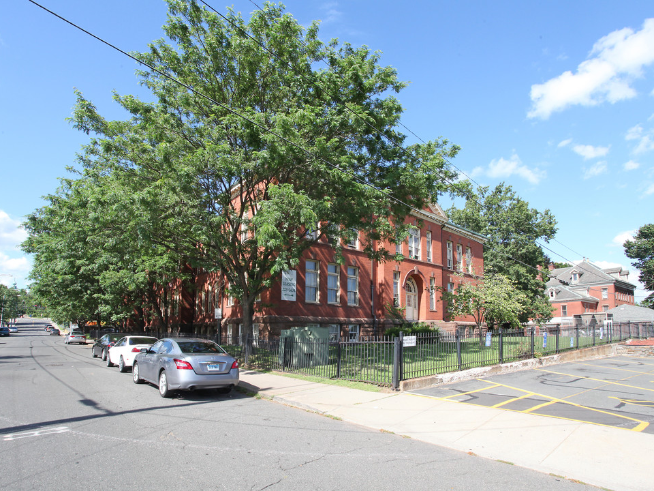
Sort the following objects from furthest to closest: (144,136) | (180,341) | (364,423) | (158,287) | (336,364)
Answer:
(158,287), (144,136), (336,364), (180,341), (364,423)

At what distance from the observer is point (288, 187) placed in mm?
13306

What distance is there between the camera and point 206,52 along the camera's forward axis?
51.8 ft

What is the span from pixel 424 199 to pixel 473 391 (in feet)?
29.8

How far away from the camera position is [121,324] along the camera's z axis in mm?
46220

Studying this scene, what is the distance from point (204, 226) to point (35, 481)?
37.0ft

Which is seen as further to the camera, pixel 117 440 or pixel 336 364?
pixel 336 364

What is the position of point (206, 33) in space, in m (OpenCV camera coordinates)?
(-4.41, -7.75, 15.70)

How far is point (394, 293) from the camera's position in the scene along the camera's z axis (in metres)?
31.9

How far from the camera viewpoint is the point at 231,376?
10775mm

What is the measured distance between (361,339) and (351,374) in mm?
13576

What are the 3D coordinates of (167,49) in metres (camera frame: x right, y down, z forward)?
(-5.86, -7.21, 15.77)

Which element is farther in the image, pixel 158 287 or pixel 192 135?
pixel 158 287

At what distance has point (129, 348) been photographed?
52.1ft

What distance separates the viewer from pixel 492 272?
44.7m

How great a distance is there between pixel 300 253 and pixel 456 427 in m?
9.33

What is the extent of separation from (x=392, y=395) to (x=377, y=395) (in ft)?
1.27

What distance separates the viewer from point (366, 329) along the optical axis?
2872 cm

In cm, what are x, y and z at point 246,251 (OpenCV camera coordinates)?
(-354, 26, 1895)

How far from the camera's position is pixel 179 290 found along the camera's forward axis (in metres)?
35.6

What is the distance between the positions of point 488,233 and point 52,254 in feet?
128

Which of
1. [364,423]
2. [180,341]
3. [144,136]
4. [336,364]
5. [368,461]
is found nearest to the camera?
[368,461]
